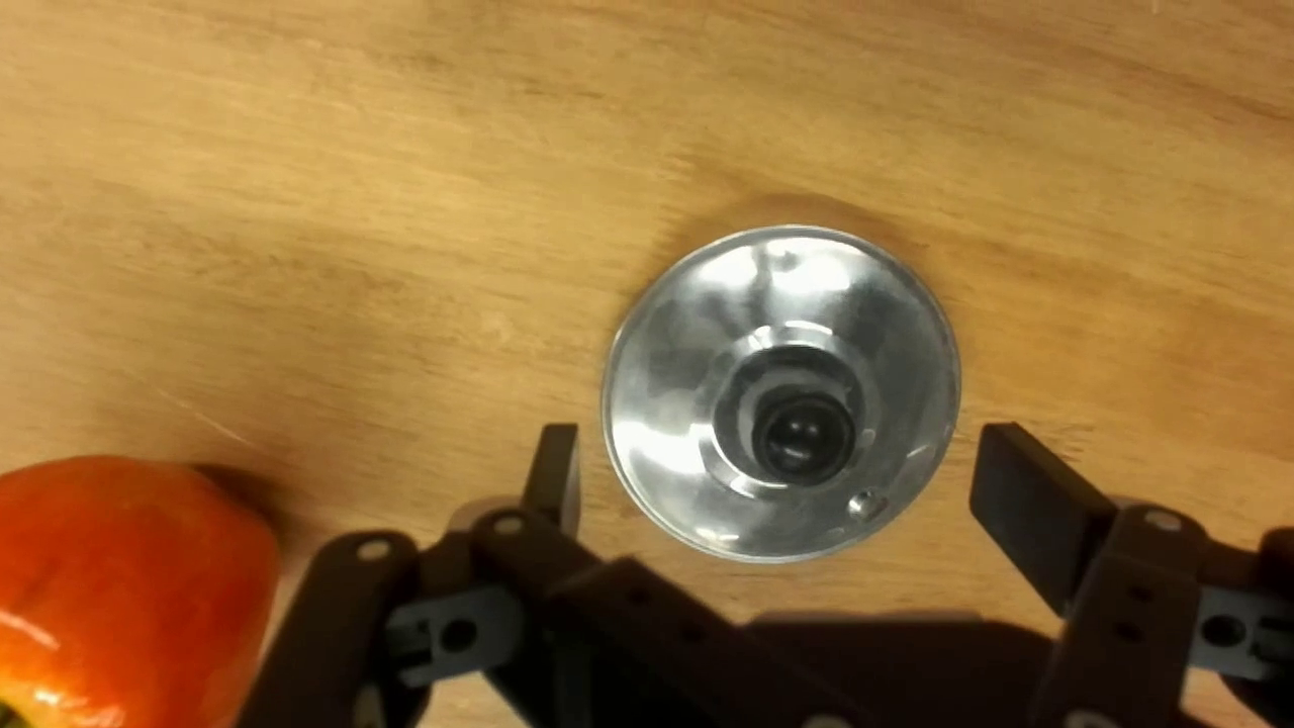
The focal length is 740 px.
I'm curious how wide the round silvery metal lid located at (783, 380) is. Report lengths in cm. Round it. The round silvery metal lid located at (783, 380): about 10 centimetres.
